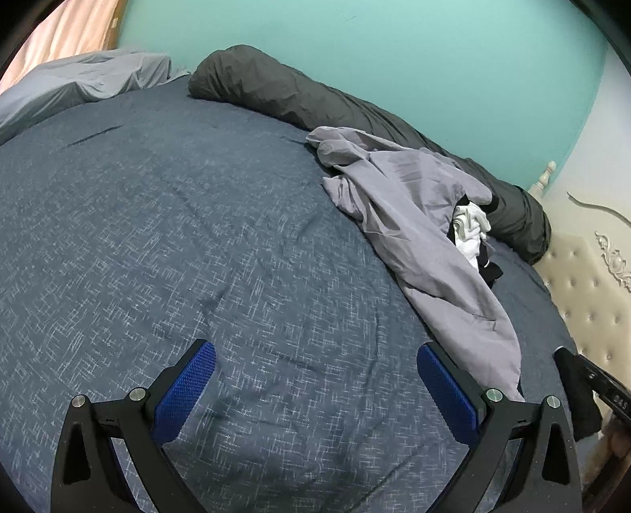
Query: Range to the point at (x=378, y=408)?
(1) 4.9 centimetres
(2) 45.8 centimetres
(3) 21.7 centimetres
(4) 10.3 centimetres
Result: (3) 21.7 centimetres
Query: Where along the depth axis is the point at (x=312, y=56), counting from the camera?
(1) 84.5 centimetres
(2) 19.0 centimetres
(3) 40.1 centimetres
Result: (1) 84.5 centimetres
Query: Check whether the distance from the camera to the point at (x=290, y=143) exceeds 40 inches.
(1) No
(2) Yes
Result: (1) No
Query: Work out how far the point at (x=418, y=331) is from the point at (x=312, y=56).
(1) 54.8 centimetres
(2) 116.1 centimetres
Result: (2) 116.1 centimetres
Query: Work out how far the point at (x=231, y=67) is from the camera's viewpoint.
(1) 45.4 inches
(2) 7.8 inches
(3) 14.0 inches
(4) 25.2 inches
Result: (4) 25.2 inches
